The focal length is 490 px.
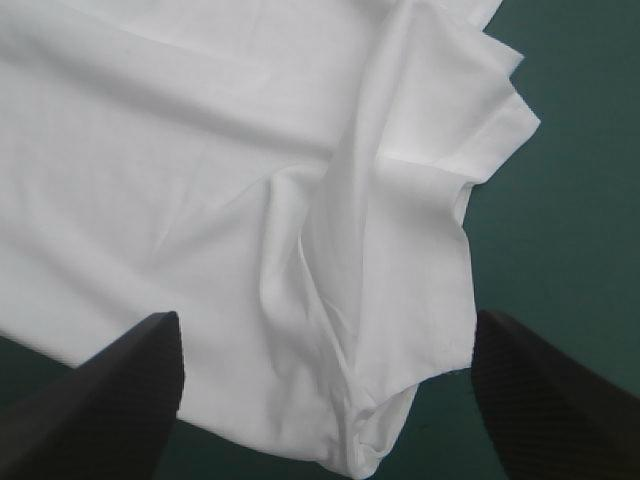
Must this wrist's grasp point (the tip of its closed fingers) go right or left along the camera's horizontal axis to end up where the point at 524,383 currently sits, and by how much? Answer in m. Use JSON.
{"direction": "right", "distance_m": 0.038}

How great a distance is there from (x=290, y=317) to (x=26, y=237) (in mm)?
171

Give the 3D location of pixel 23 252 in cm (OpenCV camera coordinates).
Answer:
(-18.0, 2.2, 30.4)

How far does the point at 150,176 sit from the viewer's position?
0.291m

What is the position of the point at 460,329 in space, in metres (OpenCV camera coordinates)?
(0.074, 0.059, 0.258)

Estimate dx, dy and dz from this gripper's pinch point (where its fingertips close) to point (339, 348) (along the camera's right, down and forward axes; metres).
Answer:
(0.010, 0.038, 0.142)

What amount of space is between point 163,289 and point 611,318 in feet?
0.782

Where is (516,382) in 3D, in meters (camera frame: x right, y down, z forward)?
(0.039, 0.033, 0.098)

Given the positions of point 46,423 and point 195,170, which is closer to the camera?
point 46,423

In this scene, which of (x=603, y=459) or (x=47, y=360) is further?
(x=47, y=360)

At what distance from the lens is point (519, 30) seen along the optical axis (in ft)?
0.864

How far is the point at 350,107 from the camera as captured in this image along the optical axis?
27.3 cm

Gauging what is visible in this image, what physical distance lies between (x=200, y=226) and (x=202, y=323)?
5.5 centimetres

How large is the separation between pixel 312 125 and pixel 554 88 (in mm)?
128

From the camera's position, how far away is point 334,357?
26.4cm

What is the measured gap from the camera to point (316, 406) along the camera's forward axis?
0.871 ft

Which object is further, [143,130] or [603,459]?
[143,130]

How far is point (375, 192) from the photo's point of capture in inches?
10.56

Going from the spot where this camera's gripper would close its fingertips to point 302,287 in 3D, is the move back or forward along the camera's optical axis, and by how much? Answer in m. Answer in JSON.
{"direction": "forward", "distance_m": 0.149}

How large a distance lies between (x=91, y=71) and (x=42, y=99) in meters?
0.037

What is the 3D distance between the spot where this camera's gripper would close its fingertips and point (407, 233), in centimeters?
15.2

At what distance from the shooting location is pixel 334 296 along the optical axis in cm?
26.8

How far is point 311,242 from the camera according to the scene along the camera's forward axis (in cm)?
27.2

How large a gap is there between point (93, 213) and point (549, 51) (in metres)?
0.271

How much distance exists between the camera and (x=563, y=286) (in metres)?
0.252
